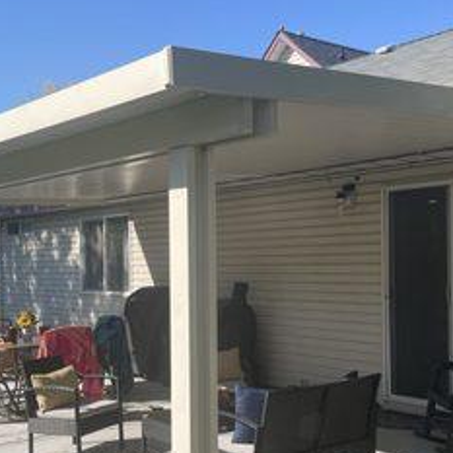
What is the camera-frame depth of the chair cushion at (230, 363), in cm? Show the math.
Edges: (230, 348), (230, 381)
Real size parallel to the image plane ~ 36.8 cm
Size in pixels = 381 - 348 = 33 px
Focal length ~ 800 px
Depth = focal length * real size / size in pixels = 800 * 36.8 / 33 = 892.1 cm
